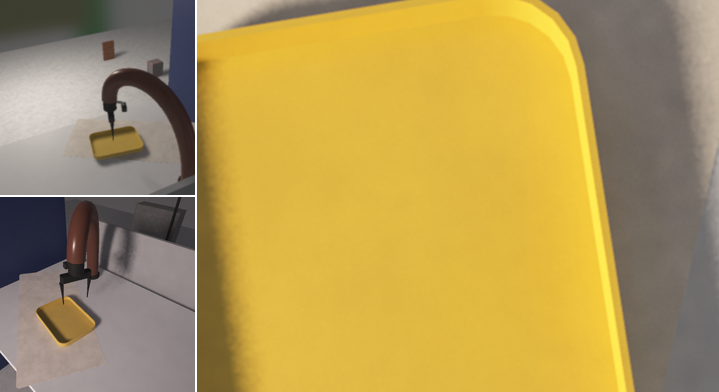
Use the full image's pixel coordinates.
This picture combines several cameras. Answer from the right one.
Distance of the tray at pixel (x=377, y=260) from camera < 50 cm?
=> yes
Depth of point (x=717, y=139) from the viewer (cm)? Number only.
=> 22.7
Give me the depth of point (x=429, y=351). I need it in cm. Number only.
=> 23.0
How far away does point (x=291, y=360) sit from the point where this was shot (cm)? Number only.
=> 23.5
